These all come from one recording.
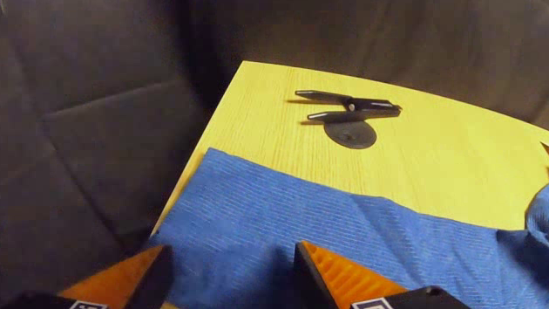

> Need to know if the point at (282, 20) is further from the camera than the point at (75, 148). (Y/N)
N
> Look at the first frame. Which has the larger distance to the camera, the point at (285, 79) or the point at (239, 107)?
The point at (285, 79)
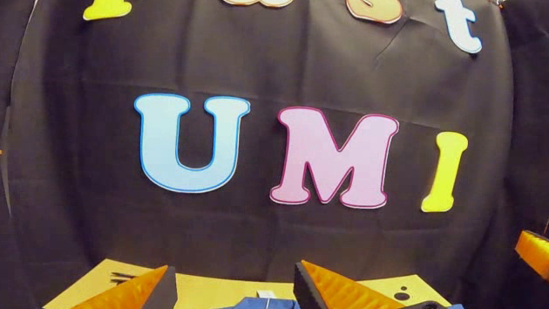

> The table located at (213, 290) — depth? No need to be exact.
28 in
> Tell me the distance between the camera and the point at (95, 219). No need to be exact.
29 in
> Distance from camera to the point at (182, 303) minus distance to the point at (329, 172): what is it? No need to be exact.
-7 in
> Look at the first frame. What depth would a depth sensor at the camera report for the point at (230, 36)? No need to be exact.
12 in
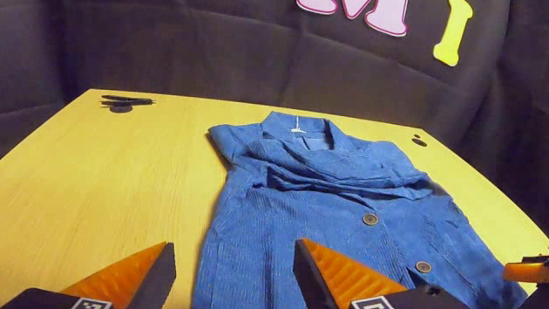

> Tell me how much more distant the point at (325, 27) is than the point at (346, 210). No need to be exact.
12 in
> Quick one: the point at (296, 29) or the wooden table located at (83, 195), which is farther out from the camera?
The point at (296, 29)
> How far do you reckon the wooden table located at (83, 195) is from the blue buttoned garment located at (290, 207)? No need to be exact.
11 in
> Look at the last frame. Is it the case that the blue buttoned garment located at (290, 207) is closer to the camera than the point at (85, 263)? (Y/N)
N
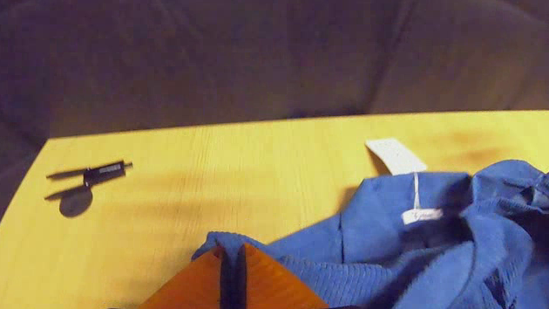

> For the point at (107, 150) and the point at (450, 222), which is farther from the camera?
The point at (107, 150)
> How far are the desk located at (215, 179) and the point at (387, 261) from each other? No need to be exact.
9 in
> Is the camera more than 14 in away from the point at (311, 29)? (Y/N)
N
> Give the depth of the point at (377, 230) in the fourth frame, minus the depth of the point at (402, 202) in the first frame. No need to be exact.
2 in
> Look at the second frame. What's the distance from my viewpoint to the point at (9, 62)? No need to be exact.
22 in
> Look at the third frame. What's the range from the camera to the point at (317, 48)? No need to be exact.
28 in
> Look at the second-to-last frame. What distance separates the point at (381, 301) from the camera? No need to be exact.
3 in
